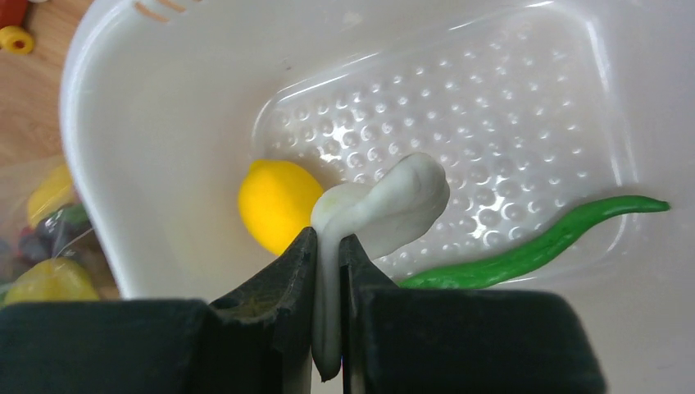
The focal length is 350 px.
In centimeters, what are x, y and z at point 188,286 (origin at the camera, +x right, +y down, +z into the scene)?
(-10.7, 6.3, 24.1)

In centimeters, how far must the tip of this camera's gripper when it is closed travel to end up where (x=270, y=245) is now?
13.4

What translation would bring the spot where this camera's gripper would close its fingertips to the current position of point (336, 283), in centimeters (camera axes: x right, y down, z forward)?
(0.3, 1.1, -3.3)

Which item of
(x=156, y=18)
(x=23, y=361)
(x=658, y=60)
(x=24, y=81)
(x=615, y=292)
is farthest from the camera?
(x=24, y=81)

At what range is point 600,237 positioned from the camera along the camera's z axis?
0.817ft

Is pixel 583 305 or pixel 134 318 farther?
pixel 583 305

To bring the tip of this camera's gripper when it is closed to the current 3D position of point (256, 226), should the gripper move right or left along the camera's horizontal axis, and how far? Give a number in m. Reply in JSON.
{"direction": "left", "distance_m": 0.060}

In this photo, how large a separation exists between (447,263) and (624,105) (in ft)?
0.539

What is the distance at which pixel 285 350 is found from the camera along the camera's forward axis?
71 mm

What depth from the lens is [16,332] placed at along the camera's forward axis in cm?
3.2

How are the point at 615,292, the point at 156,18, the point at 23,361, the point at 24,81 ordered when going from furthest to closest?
the point at 24,81, the point at 615,292, the point at 156,18, the point at 23,361

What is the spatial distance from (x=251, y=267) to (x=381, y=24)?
8.49 inches

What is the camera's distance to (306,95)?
300mm

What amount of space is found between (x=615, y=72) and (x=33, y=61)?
1.812ft

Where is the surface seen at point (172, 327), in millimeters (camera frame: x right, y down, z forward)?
(-17, 13, 34)

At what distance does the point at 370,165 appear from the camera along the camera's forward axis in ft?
0.970

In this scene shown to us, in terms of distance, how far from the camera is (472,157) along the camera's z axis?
272mm

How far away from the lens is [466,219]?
28.0cm

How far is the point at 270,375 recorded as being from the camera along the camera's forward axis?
0.208 ft

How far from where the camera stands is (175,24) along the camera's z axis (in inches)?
7.16

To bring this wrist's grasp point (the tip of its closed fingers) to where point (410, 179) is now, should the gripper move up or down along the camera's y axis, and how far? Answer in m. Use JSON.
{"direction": "up", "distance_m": 0.025}

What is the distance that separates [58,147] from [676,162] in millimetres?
570

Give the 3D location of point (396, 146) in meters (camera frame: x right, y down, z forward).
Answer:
(0.043, -0.039, 0.287)

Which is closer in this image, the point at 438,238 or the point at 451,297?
the point at 451,297

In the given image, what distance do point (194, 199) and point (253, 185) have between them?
1.74 inches

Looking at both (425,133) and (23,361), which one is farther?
(425,133)

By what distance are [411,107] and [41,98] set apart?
41.4 centimetres
